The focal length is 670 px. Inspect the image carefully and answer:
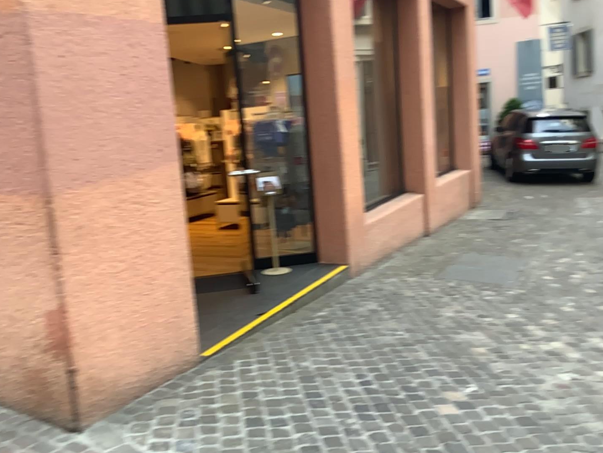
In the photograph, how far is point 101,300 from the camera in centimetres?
312

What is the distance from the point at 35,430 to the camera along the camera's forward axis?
2.97 meters

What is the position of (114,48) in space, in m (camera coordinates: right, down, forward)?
(-0.90, -0.86, 3.18)

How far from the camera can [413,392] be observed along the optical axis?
11.2 feet

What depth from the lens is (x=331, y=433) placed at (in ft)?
9.63

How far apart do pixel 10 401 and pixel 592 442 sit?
2.66m

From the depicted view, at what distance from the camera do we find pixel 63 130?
2.87m

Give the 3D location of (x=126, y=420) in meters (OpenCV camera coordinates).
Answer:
(-0.81, 0.90, 3.08)

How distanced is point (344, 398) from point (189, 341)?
97cm

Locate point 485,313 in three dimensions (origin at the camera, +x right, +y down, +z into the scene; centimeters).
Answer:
(135, 64, 494)

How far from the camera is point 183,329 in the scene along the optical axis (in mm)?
3704

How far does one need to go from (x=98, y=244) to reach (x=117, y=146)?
1.61ft

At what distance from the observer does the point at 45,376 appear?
3.00m

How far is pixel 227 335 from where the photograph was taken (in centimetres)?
424

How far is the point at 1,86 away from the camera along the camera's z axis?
2836 millimetres

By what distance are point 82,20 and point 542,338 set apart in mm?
3342
